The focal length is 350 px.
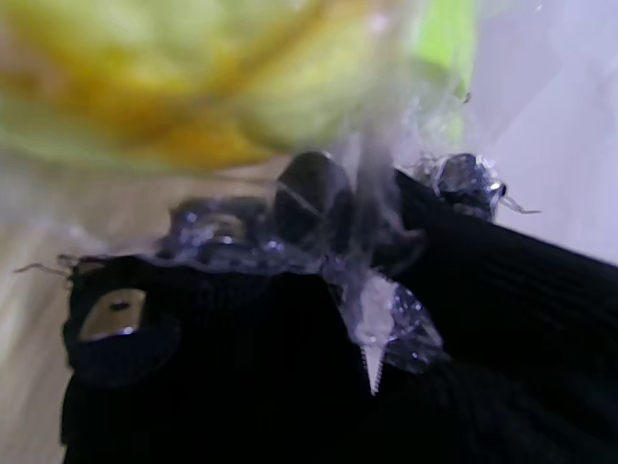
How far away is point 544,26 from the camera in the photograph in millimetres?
284

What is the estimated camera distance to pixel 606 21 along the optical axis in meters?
0.27

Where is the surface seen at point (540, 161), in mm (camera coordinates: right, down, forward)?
(182, -56, 284)

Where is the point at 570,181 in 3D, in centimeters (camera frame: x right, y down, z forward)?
(20.3, -3.9, 27.9)

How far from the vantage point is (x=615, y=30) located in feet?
0.89

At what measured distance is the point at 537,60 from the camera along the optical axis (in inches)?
11.21

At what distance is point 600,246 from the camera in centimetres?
27.6

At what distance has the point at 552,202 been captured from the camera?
0.28 metres

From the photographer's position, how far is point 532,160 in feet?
0.94

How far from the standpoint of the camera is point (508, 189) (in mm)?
289

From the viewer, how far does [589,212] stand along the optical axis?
0.28 metres

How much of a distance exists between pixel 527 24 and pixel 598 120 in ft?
0.31

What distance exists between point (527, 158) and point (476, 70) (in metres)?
0.08

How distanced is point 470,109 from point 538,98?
1.98 inches

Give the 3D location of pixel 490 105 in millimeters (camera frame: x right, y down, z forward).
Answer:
(148, -104, 292)
